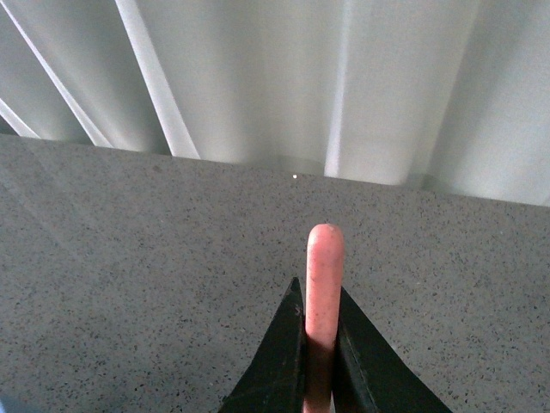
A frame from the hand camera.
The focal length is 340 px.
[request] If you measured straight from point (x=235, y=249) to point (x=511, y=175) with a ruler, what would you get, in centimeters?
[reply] The actual distance between point (x=235, y=249) and point (x=511, y=175) is close to 27.7 cm.
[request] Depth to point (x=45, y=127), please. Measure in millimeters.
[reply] Point (x=45, y=127) sits 478 mm from the camera.
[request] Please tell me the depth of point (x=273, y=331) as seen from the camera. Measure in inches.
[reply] In this image, the depth of point (x=273, y=331) is roughly 3.0 in.
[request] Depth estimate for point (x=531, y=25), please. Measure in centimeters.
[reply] Relative to the camera, point (x=531, y=25) sits at a depth of 24.4 cm.
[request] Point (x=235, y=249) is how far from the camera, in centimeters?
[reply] Point (x=235, y=249) is at a depth of 33.9 cm.
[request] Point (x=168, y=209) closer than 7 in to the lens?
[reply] nope
